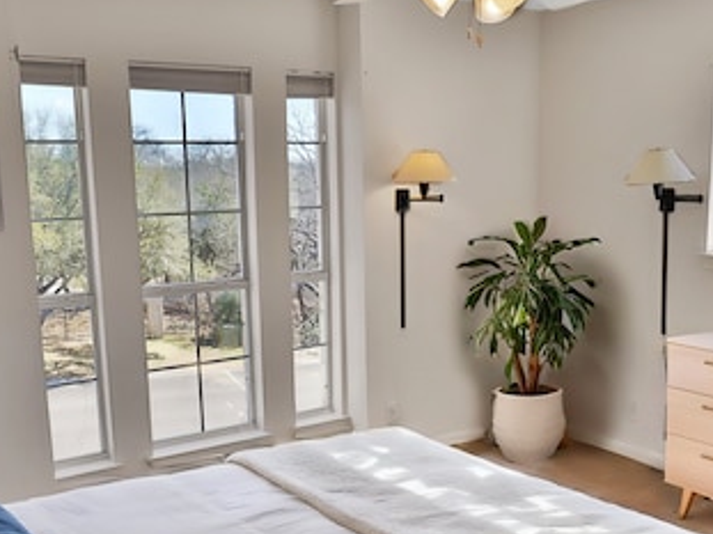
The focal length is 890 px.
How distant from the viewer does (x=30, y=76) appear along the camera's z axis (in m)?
3.82

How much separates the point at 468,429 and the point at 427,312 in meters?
0.75

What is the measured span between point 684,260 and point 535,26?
62.4 inches

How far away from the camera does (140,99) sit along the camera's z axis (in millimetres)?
4129

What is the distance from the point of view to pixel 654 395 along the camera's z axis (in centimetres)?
456

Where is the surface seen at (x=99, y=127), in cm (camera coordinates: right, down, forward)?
(-112, -60, 397)

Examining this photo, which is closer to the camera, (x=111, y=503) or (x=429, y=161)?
(x=111, y=503)

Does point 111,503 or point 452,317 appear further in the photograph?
point 452,317

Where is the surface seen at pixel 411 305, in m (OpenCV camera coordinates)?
(0.30, 0.21, 4.73)

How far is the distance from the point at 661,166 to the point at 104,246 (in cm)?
256

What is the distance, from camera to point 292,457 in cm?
298

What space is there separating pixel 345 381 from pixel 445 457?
6.03 ft

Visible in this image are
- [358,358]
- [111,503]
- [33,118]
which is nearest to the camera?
[111,503]

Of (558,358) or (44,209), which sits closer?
(44,209)

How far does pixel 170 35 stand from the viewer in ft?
13.4

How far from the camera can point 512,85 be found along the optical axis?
495 centimetres

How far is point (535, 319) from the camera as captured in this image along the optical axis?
457 cm

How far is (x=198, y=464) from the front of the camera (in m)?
4.25

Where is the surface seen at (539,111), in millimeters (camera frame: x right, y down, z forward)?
(1039, -876, 5043)

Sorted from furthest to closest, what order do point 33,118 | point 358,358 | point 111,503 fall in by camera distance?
point 358,358
point 33,118
point 111,503

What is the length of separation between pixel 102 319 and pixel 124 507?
1565mm

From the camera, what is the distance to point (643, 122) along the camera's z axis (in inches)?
177

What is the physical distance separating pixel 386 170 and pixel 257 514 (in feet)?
7.83
